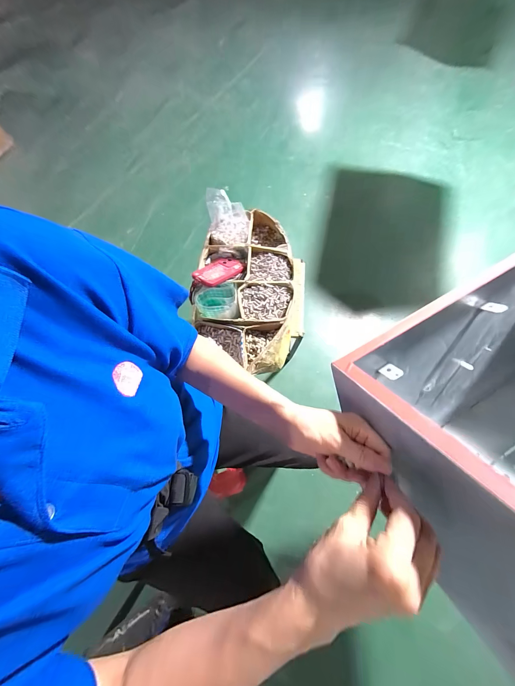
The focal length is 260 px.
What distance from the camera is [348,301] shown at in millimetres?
1328

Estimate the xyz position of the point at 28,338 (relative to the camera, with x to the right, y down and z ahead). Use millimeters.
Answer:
(-149, -3, 167)

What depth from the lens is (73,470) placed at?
0.18m

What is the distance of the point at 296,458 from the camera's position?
0.59 meters

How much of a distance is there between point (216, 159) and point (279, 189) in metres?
0.43

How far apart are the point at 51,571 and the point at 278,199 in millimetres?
1721

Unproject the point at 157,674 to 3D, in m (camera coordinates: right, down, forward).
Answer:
(-0.088, 0.292, 0.227)

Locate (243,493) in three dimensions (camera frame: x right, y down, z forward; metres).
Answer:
(-0.054, 0.588, 1.008)

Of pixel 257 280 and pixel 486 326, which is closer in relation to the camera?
pixel 486 326

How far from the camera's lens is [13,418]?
0.470 feet

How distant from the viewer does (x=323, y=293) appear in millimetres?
1402

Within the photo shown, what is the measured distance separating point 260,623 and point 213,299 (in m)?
0.66

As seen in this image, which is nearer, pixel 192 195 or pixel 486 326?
pixel 486 326

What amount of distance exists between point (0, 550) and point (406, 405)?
0.31m

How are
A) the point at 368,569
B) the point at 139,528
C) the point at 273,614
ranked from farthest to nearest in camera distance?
the point at 139,528, the point at 273,614, the point at 368,569

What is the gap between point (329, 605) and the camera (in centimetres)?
19.1

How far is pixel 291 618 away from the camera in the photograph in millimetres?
199

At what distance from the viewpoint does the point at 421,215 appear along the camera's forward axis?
1.40 metres

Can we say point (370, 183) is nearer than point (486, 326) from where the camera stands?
No

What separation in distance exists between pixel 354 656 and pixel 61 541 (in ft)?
3.66

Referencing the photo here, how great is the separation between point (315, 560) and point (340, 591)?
27 millimetres

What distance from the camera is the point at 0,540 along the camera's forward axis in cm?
15.2

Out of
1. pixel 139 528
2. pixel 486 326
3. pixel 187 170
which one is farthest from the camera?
pixel 187 170
